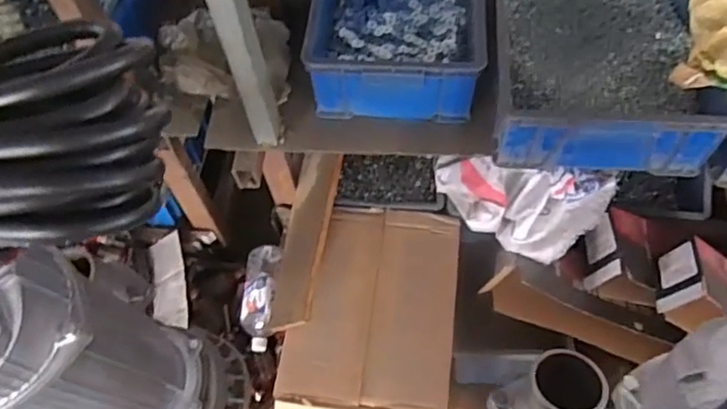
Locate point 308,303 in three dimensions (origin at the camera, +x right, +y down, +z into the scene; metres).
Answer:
(-0.103, 0.188, 1.129)

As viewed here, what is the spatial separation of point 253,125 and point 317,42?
17.9 cm

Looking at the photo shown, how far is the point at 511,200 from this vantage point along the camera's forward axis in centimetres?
116.3

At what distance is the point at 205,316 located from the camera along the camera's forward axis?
136.7 centimetres

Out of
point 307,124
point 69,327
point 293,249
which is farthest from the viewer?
point 293,249

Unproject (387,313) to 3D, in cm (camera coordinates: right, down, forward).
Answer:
(4.9, 21.8, 119.2)

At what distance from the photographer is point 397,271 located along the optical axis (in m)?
1.233

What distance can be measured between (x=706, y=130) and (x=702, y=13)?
193 mm

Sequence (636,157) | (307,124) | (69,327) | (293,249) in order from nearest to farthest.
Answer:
(69,327), (636,157), (307,124), (293,249)

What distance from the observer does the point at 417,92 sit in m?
1.009

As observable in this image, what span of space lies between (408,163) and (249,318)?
517mm

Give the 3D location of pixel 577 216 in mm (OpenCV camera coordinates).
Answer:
(450, 26, 1257)

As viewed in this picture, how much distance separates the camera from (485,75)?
39.19 inches

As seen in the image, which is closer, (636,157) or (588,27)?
(636,157)

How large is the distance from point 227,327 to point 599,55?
955mm

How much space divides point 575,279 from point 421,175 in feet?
1.327

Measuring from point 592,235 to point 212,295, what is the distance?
90.9 centimetres

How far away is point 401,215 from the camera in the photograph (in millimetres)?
1290

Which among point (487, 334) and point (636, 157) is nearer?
point (636, 157)

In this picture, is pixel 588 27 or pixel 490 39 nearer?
pixel 490 39

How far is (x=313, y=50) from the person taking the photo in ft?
3.322

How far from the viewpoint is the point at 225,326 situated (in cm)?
138.5

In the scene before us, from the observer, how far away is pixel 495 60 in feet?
3.168
